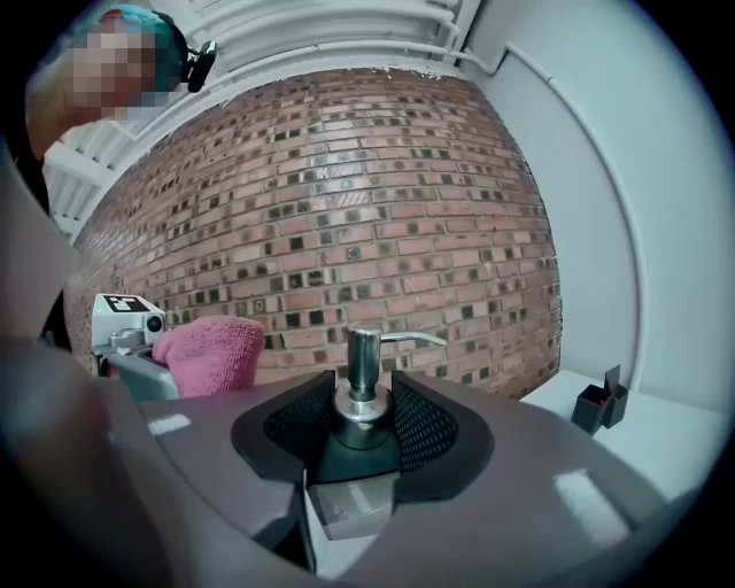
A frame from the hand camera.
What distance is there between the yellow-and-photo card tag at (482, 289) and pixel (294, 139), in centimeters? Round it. Yellow-and-photo card tag not visible.
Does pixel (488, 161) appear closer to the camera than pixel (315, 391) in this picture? No.
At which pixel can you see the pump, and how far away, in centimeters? (364, 374), 8 centimetres
